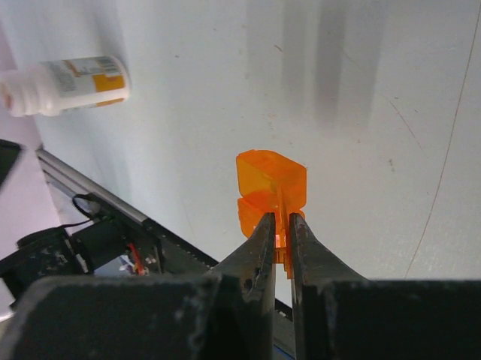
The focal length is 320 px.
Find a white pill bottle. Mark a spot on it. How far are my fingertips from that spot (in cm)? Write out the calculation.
Where the fingertips would meet: at (284, 218), depth ≈ 14.9 cm
White pill bottle: at (65, 84), depth ≈ 30.0 cm
Ahead = object depth − fingertip depth = 30.0 − 14.9 = 15.1 cm
Right of the fingertips ≈ -20.6 cm
Down from the fingertips ≈ -10.8 cm
Straight-line distance = √(ahead² + right² + down²) = √(15.1² + (-20.6)² + (-10.8)²) = 27.7 cm
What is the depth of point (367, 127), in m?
0.20
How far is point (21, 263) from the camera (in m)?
0.39
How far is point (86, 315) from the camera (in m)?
0.03
